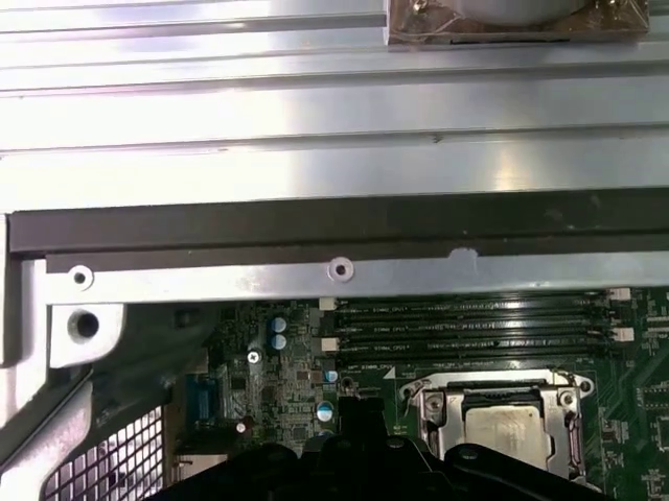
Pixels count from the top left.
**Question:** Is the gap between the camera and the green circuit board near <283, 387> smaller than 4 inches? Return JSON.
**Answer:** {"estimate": false}

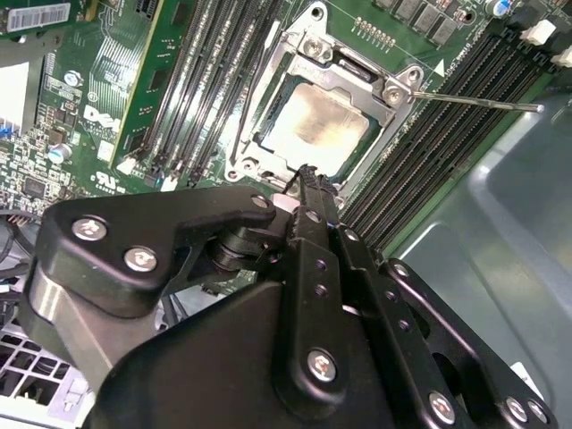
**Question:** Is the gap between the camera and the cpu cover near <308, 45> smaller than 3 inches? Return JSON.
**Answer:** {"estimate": false}

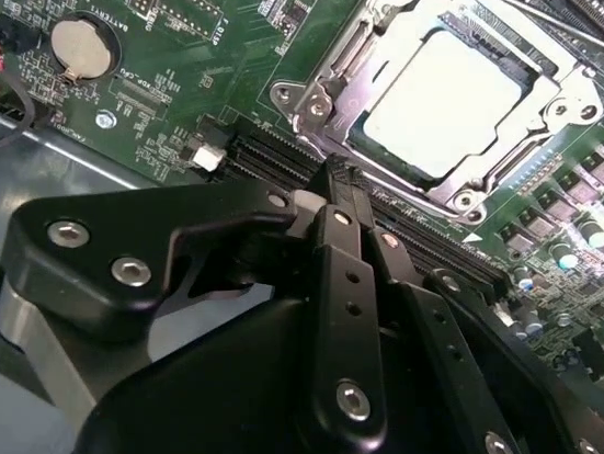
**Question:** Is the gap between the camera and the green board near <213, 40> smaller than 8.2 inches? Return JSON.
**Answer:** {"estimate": true}

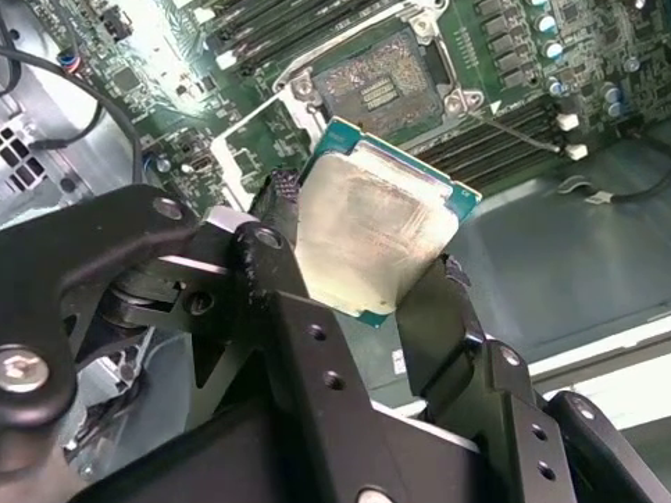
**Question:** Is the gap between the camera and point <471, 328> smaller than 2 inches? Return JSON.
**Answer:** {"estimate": false}

